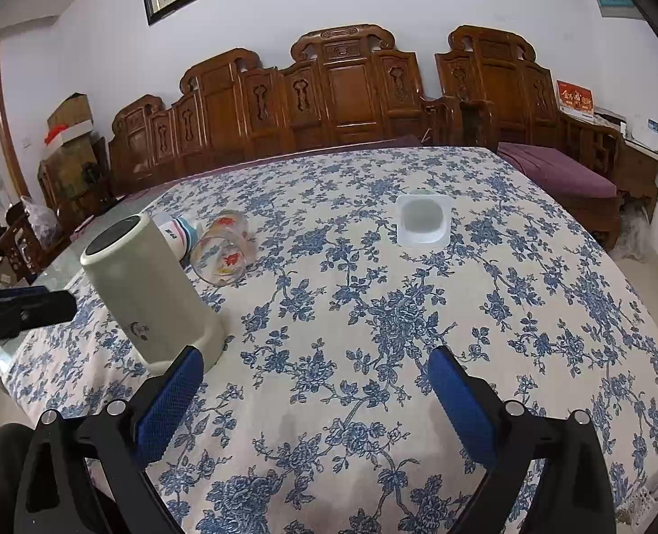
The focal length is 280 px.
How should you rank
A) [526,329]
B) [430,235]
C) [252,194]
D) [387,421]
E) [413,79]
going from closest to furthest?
1. [387,421]
2. [526,329]
3. [430,235]
4. [252,194]
5. [413,79]

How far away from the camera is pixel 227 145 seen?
4.451 ft

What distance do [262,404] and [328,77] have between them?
4.635 ft

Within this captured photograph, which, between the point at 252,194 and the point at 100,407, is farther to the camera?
the point at 252,194

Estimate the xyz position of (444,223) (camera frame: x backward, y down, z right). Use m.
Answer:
(-0.295, -0.050, 0.132)

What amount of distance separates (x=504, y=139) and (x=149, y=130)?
208.2cm

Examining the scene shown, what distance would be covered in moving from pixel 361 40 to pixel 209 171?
1.060m

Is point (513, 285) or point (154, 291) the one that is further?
point (513, 285)

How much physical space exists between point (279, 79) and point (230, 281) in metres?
1.309

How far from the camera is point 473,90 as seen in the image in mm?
1036

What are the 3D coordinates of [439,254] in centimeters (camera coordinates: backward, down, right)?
(-29.8, -1.5, 12.6)

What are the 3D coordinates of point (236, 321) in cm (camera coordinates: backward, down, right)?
(-26.2, 5.5, -9.2)

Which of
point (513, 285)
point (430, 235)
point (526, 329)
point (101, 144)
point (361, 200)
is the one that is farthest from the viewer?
point (101, 144)

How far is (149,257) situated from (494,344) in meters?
0.272

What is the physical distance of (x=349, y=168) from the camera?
587mm

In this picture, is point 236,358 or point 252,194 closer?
point 236,358

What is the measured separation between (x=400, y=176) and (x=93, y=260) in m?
0.504

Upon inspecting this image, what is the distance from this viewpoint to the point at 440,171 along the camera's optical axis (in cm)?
50.8

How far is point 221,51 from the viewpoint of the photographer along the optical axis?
1.118 metres

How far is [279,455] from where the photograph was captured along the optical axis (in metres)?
0.152

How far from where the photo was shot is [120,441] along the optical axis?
4.7 cm

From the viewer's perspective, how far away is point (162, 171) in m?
1.480

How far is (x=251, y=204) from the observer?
508 mm
